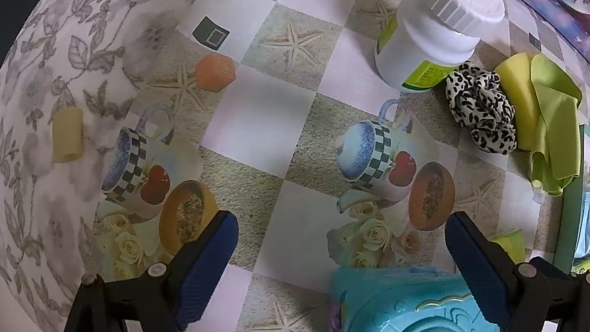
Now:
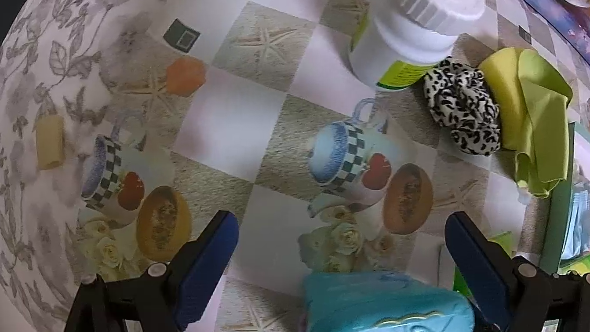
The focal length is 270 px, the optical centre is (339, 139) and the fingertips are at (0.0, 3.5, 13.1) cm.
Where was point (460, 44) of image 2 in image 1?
[477, 50]
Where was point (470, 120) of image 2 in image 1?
[489, 120]
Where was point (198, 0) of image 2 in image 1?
[226, 0]
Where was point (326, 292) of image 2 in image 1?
[361, 281]
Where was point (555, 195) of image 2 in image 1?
[567, 194]
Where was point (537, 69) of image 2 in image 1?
[548, 73]
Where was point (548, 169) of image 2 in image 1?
[561, 167]
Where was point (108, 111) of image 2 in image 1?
[134, 104]
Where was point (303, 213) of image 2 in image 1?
[332, 208]
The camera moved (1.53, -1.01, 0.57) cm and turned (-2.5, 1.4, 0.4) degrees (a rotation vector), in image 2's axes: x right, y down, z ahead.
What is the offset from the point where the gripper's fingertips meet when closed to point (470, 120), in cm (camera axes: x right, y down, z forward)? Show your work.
In image 1: (489, 120)
Lens distortion: large, but it mostly cancels out here
With the camera's turn undone = (489, 120) rotated by (2.5, -1.4, -0.4) degrees = (481, 107)
Parallax in y = 107 - 120 = -13 px
Pixels from centre = 107 - 139 = -32 px
Depth = (focal length · move down - pixels from centre · move ahead) / parallax = (270 · (-1.01) - (-32) · 0.57) / (-13) = (-272.7 - (-18.24)) / (-13) = -254.46 / (-13) = 19.6 cm
Right of the camera ≈ 10.4 cm
Down from the camera ≈ -1.5 cm
From the fingertips = (right, down, depth) - fingertips = (10.4, -1.5, 19.6) - (0.0, 3.5, 13.1) = (10.4, -5.0, 6.5) cm
Is that point where the fingertips would close? no
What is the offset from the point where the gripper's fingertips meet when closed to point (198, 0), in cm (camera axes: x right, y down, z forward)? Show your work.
In image 1: (226, 0)
Lens distortion: too large to triangulate
Depth by eye ≈ 17.1 cm
Right of the camera ≈ -11.2 cm
Down from the camera ≈ -11.0 cm
From the fingertips = (right, down, depth) - fingertips = (-11.2, -11.0, 17.1) - (0.0, 3.5, 13.1) = (-11.2, -14.5, 4.0) cm
Is that point where the fingertips would close? no
